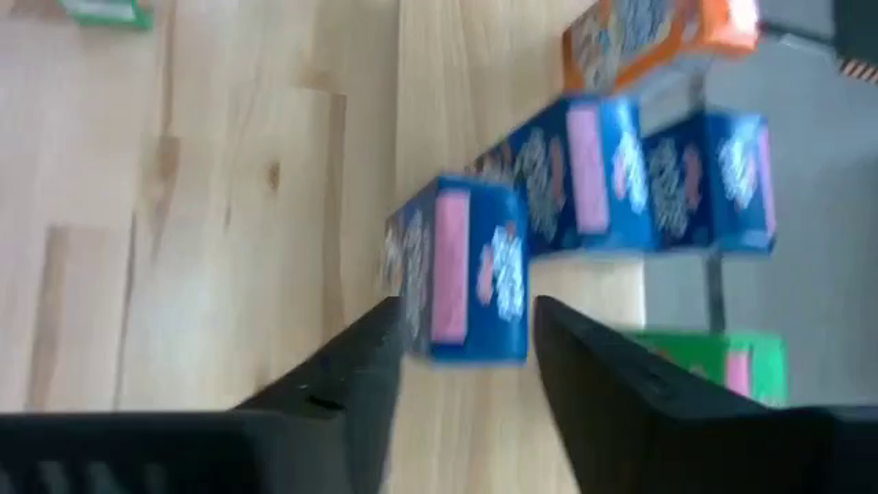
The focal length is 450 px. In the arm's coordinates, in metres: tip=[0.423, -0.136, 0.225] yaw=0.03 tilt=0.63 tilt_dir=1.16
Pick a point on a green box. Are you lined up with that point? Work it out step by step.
Green box: pixel (714, 364)
Going straight down, the gripper lands at: (415, 327)
Error right in the picture: about 0.150 m
Error up in the picture: about -0.016 m
Picture right, in the arm's axes = (cos(yaw), sin(yaw)) = (cos(0.03), sin(0.03)) = (1.000, 0.030)
Picture up, in the arm's axes = (-sin(yaw), cos(yaw)) = (-0.030, 1.000)
Move = error right * picture right + error up * picture up = 0.150 * (1.000, 0.030) + (-0.016) * (-0.030, 1.000) = (0.150, -0.011) m
Goal = tip + move = (0.423, -0.136) + (0.150, -0.011) = (0.573, -0.147) m
Length of the move = sqrt(0.150^2 + (-0.011)^2) = 0.150 m
Lined up (within 0.02 m)? 0.150 >= 0.02, so no
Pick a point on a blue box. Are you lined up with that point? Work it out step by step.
Blue box: pixel (460, 268)
Going straight down, the gripper lands at: (415, 327)
Error right in the picture: about 0.014 m
Error up in the picture: about 0.022 m
Picture right, in the arm's axes = (cos(yaw), sin(yaw)) = (cos(0.03), sin(0.03)) = (1.000, 0.030)
Picture up, in the arm's axes = (-sin(yaw), cos(yaw)) = (-0.030, 1.000)
Move = error right * picture right + error up * picture up = 0.014 * (1.000, 0.030) + 0.022 * (-0.030, 1.000) = (0.013, 0.022) m
Goal = tip + move = (0.423, -0.136) + (0.013, 0.022) = (0.436, -0.114) m
Length of the move = sqrt(0.013^2 + 0.022^2) = 0.026 m
Lined up (within 0.02 m)? 0.026 >= 0.02, so no
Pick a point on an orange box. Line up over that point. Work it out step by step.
Orange box: pixel (659, 33)
Going straight down, the gripper lands at: (415, 327)
Error right in the picture: about 0.149 m
Error up in the picture: about 0.172 m
Picture right, in the arm's axes = (cos(yaw), sin(yaw)) = (cos(0.03), sin(0.03)) = (1.000, 0.030)
Picture up, in the arm's axes = (-sin(yaw), cos(yaw)) = (-0.030, 1.000)
Move = error right * picture right + error up * picture up = 0.149 * (1.000, 0.030) + 0.172 * (-0.030, 1.000) = (0.144, 0.176) m
Goal = tip + move = (0.423, -0.136) + (0.144, 0.176) = (0.567, 0.040) m
Length of the move = sqrt(0.144^2 + 0.176^2) = 0.227 m
Lined up to begin with (within 0.02 m)? 0.227 >= 0.02, so no
